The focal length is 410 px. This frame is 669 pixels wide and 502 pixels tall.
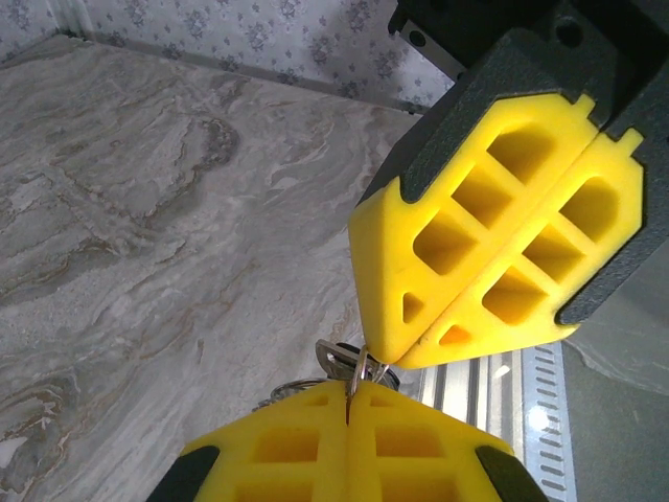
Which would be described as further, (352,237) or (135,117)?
(135,117)

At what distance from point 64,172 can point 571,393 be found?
60.1 cm

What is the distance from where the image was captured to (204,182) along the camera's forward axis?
50.2 centimetres

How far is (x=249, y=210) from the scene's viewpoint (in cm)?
47.8

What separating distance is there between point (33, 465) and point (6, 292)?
17.2 cm

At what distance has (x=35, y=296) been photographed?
381 mm

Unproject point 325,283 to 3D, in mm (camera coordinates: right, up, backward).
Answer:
(-14, -33, -422)

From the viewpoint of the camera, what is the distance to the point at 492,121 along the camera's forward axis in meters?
0.077

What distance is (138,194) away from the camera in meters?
0.479

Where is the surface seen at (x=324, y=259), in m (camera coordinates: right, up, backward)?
(-0.016, -0.009, -0.442)

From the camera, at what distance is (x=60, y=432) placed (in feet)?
1.013

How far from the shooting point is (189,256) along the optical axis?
427 millimetres

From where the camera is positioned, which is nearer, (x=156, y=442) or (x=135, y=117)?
(x=156, y=442)

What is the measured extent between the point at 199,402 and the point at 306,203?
0.835 ft

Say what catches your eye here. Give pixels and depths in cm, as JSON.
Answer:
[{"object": "key", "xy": [335, 359], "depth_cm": 10.0}]

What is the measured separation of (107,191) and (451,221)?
1.629ft

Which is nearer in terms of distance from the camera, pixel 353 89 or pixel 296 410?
pixel 296 410

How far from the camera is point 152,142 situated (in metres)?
0.542
